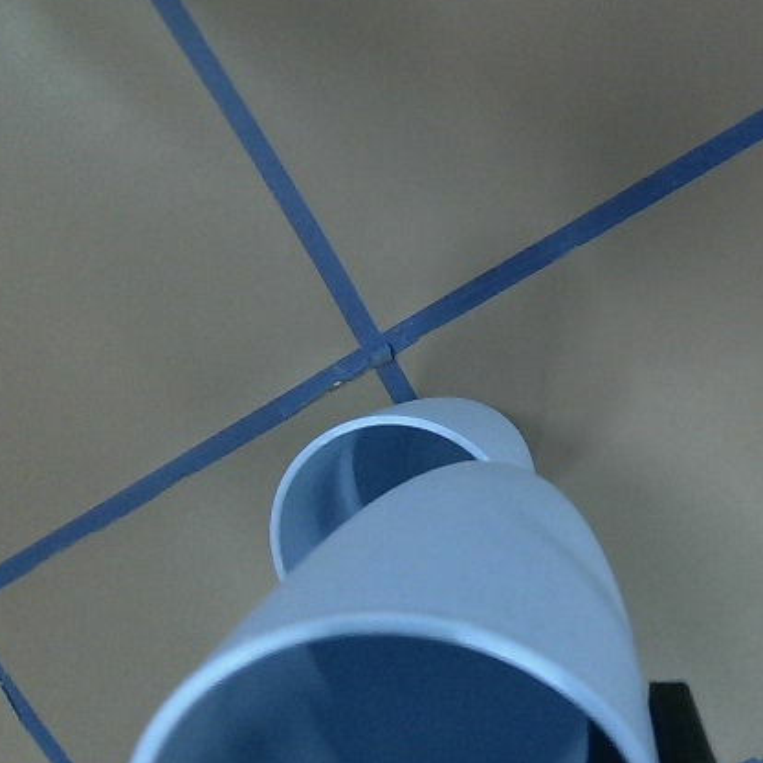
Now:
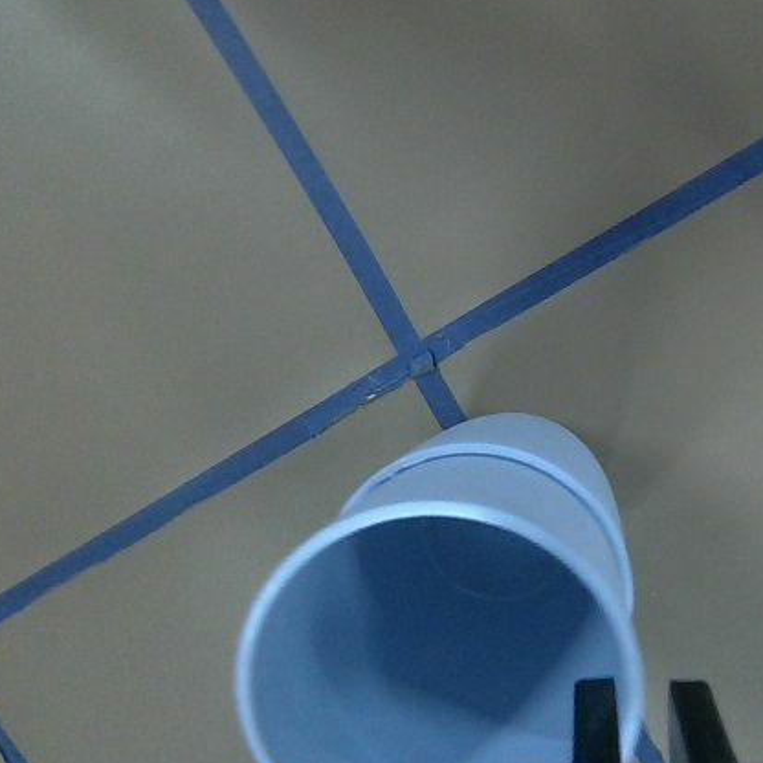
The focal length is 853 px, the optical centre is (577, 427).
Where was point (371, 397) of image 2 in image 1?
[337, 383]
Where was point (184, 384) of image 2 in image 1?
[172, 372]
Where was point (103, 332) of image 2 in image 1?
[101, 326]
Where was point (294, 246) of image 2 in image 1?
[268, 251]
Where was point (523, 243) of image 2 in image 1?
[469, 250]
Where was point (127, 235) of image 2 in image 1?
[122, 241]
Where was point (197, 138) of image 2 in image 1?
[183, 156]
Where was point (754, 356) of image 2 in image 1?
[671, 350]
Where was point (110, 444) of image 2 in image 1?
[107, 425]
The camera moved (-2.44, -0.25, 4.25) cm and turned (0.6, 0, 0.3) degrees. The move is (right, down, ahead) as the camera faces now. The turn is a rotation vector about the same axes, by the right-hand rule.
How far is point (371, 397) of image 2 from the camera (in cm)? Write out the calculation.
Same point in image 1: (337, 383)
Lens distortion: small
With the camera's turn undone = (337, 383) rotated by (-0.6, 0, -0.3) degrees = (337, 393)
Shift in x = 337 - 371 = -34 px
Pixels from centre = 337 - 577 = -240 px
Depth = (focal length * move right - pixels from centre * move ahead) / shift = (853 * (-2.44) - (-240) * 4.25) / (-34) = (-2081.32 - (-1020)) / (-34) = -1061.32 / (-34) = 31.2 cm
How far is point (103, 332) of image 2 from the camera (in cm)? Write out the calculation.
Same point in image 1: (101, 326)
Lens distortion: small
With the camera's turn undone = (101, 326) rotated by (-0.6, 0, -0.3) degrees = (101, 338)
Shift in y = 338 - 332 = 6 px, too small to triangulate
Depth by eye ≈ 31.5 cm
